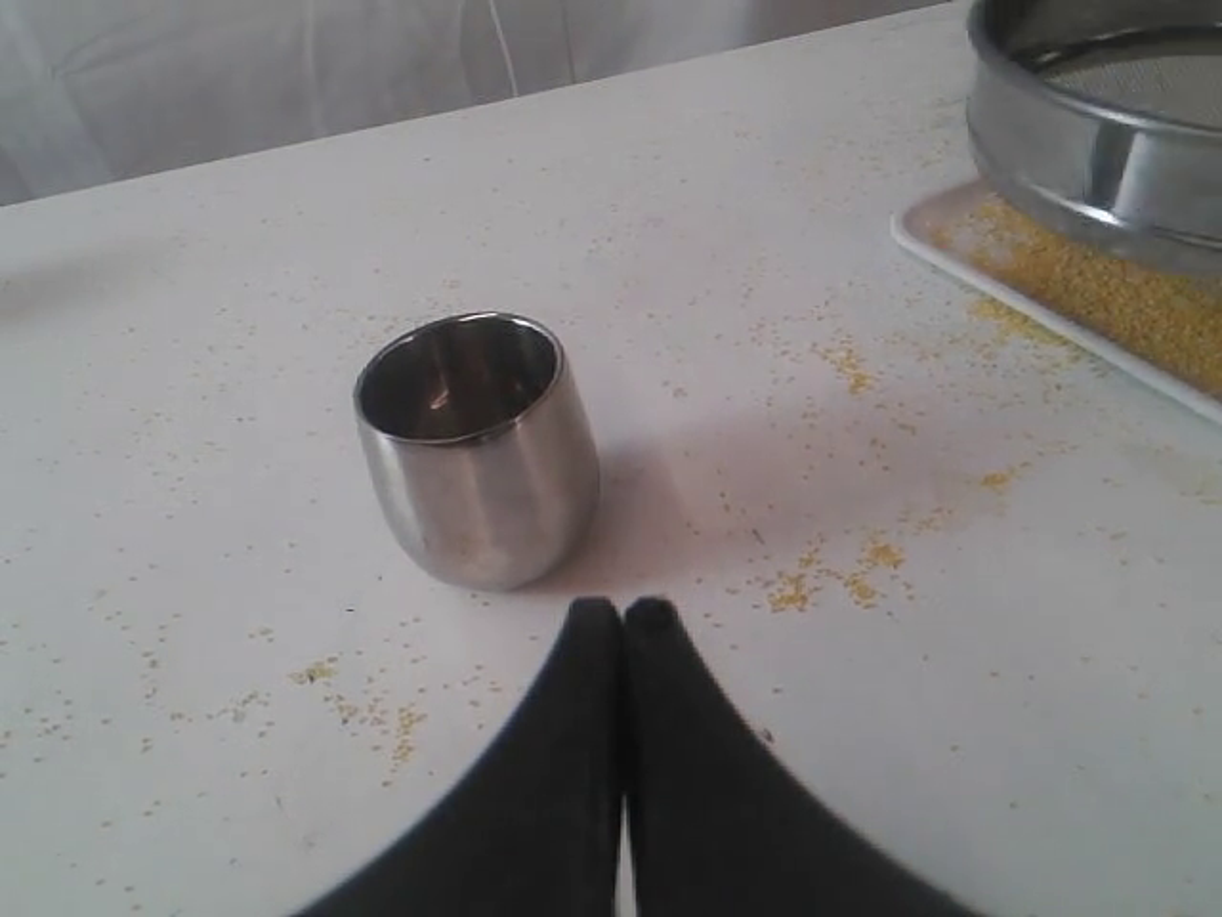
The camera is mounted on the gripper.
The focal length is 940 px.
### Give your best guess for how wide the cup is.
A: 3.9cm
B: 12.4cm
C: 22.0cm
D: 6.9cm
D: 6.9cm

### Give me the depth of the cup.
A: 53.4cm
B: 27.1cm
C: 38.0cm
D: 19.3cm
B: 27.1cm

